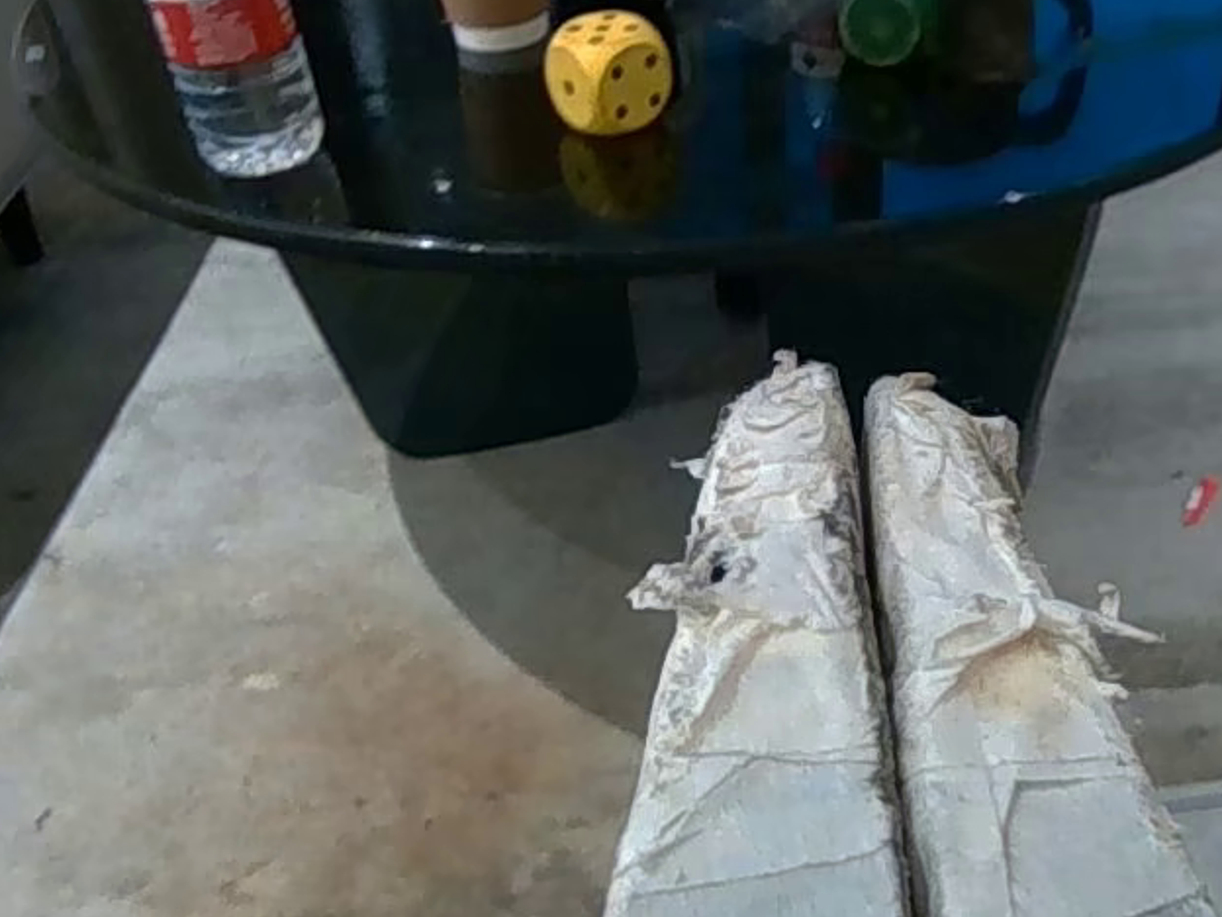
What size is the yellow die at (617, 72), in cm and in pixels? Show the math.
Real size ≈ 6.6 cm
Opposite edges: (545, 72), (670, 72)
Size in the image = 670 - 545 = 125 px
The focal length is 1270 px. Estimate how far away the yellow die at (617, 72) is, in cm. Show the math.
Distance from the camera = focal length × real size / size in the image = 1270 × 6.6 / 125 = 67.1 cm
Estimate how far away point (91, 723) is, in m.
0.96
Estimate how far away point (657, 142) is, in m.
0.67
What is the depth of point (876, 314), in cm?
98.9
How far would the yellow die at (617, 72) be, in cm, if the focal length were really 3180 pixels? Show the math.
Distance from the camera = focal length × real size / size in the image = 3180 × 6.6 / 125 = 167.9 cm
